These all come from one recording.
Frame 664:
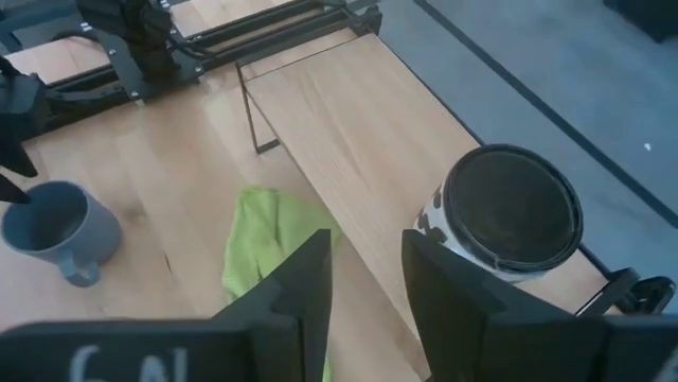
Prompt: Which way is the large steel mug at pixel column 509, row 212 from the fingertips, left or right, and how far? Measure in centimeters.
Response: right 11.7

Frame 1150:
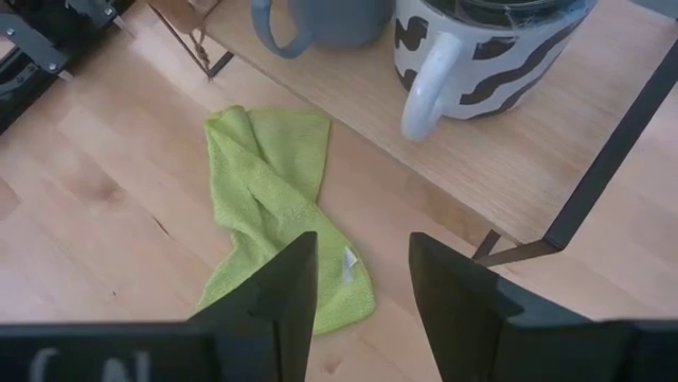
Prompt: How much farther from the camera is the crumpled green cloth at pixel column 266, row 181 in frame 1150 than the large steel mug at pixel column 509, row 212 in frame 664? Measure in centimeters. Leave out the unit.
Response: 12.1

